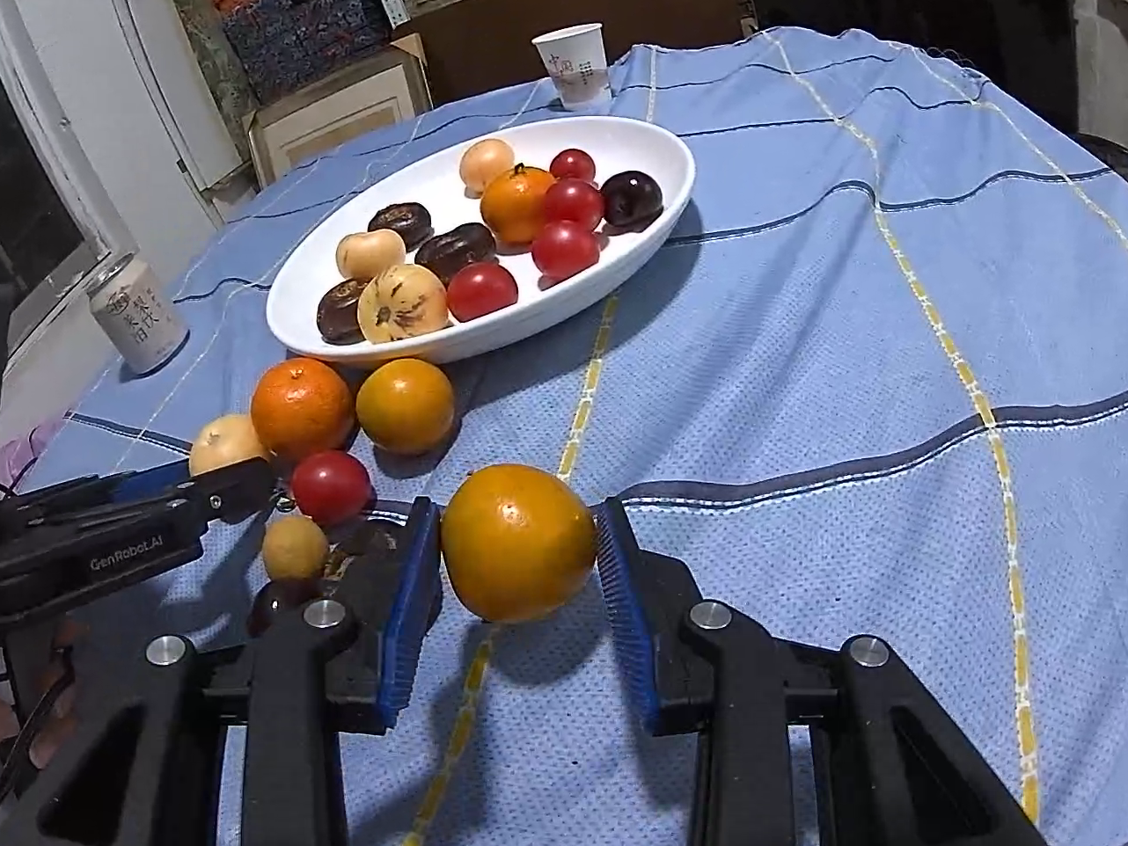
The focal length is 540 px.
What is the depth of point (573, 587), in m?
0.120
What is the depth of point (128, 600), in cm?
19.5
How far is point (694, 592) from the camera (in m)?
0.087
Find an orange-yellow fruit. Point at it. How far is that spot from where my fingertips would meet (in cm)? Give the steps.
Where the fingertips would meet: pixel (524, 525), depth ≈ 12.9 cm
Orange-yellow fruit: pixel (516, 541), depth ≈ 11.4 cm
Forward = object depth − fingertip depth = 11.4 − 12.9 = -1.5 cm
Right of the fingertips ≈ -0.2 cm
Down from the fingertips ≈ -0.1 cm
Total distance = √(forward² + right² + down²) = √((-1.5)² + (-0.2)² + (-0.1)²) = 1.5 cm
